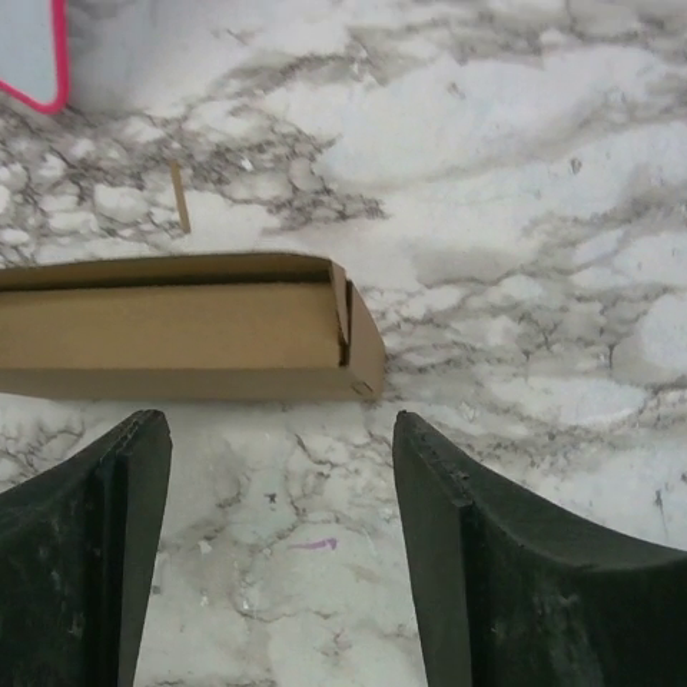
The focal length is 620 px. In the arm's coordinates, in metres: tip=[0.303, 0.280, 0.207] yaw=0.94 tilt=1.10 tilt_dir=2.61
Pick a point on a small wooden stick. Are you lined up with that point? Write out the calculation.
Small wooden stick: pixel (178, 185)
Where the gripper would land if lowered straight down: (368, 456)
Gap right in the picture ≈ -0.110 m
Gap up in the picture ≈ 0.165 m
Picture right, in the arm's axes = (cos(yaw), sin(yaw)) = (cos(0.94), sin(0.94)) = (0.590, 0.808)
Picture up, in the arm's axes = (-sin(yaw), cos(yaw)) = (-0.808, 0.590)
Move = gap right × picture right + gap up × picture up = -0.110 × (0.590, 0.808) + 0.165 × (-0.808, 0.590) = (-0.198, 0.008) m
New position = tip + move = (0.303, 0.280) + (-0.198, 0.008) = (0.105, 0.288) m
Distance to move = √((-0.198)² + 0.008²) = 0.198 m
Lined up (within 0.02 m)? 0.198 ≥ 0.02, so no
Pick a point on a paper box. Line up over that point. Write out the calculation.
Paper box: pixel (236, 328)
Where the gripper would land if lowered straight down: (368, 456)
Gap right in the picture ≈ -0.028 m
Gap up in the picture ≈ 0.039 m
Picture right, in the arm's axes = (cos(yaw), sin(yaw)) = (cos(0.94), sin(0.94)) = (0.590, 0.808)
Picture up, in the arm's axes = (-sin(yaw), cos(yaw)) = (-0.808, 0.590)
Move = gap right × picture right + gap up × picture up = -0.028 × (0.590, 0.808) + 0.039 × (-0.808, 0.590) = (-0.048, 0.000) m
New position = tip + move = (0.303, 0.280) + (-0.048, 0.000) = (0.255, 0.280) m
Distance to move = √((-0.048)² + 0.000²) = 0.048 m
Lined up before the move (within 0.02 m)? 0.048 ≥ 0.02, so no
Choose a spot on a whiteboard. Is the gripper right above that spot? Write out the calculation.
Whiteboard: pixel (0, 36)
Where the gripper would land if lowered straight down: (368, 456)
Gap right in the picture ≈ -0.198 m
Gap up in the picture ≈ 0.243 m
Picture right, in the arm's axes = (cos(yaw), sin(yaw)) = (cos(0.94), sin(0.94)) = (0.590, 0.808)
Picture up, in the arm's axes = (-sin(yaw), cos(yaw)) = (-0.808, 0.590)
Move = gap right × picture right + gap up × picture up = -0.198 × (0.590, 0.808) + 0.243 × (-0.808, 0.590) = (-0.313, -0.017) m
New position = tip + move = (0.303, 0.280) + (-0.313, -0.017) = (-0.010, 0.263) m
Distance to move = √((-0.313)² + (-0.017)²) = 0.313 m
Lined up (within 0.02 m)? 0.313 ≥ 0.02, so no
